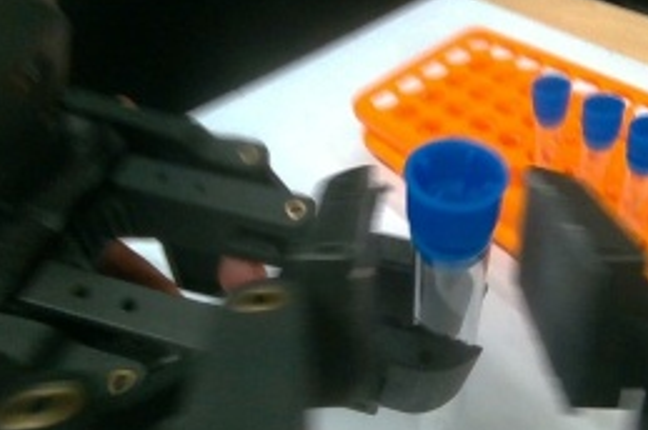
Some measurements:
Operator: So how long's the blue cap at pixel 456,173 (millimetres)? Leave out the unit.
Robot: 16
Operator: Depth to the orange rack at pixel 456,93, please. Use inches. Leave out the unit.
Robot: 13.9
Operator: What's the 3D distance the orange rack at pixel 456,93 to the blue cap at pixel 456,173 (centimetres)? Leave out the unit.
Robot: 28.7
